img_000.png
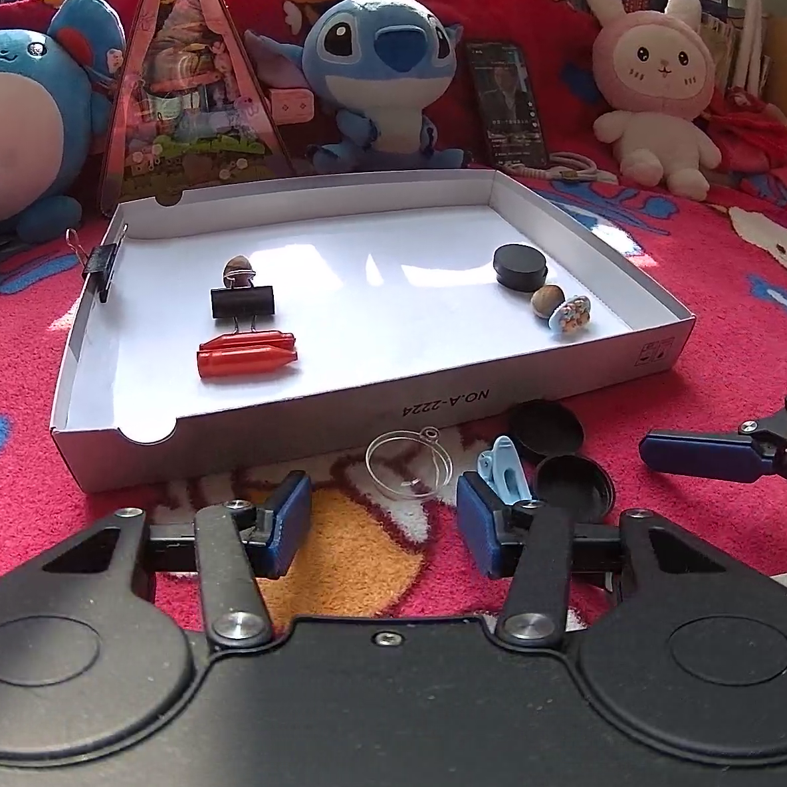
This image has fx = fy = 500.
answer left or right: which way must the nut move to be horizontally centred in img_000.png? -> right
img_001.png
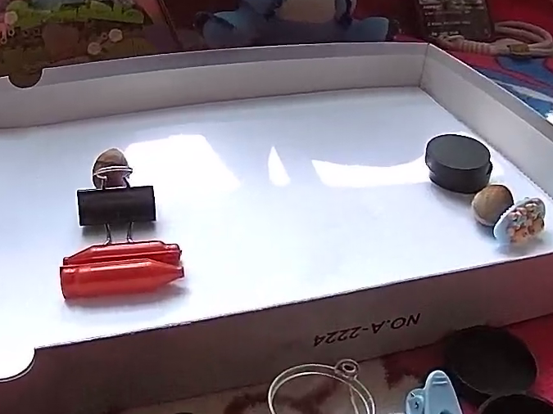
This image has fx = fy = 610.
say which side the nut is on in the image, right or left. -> left
